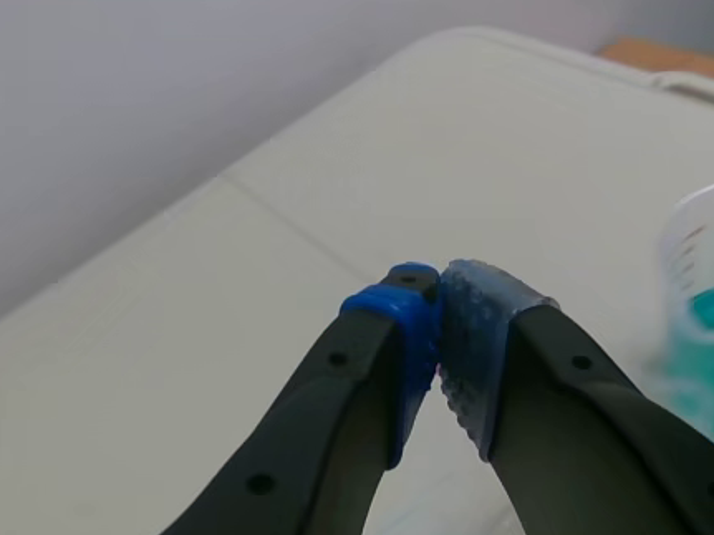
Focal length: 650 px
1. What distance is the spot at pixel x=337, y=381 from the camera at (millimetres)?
Maybe 88mm.
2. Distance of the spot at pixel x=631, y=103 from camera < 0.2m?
no
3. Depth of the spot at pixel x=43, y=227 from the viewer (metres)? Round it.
Maybe 0.57m.
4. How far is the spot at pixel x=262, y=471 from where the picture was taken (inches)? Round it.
It's about 3in away.
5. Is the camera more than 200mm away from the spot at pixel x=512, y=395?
no
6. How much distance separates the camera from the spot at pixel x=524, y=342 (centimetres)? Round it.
Somewhere near 10cm.
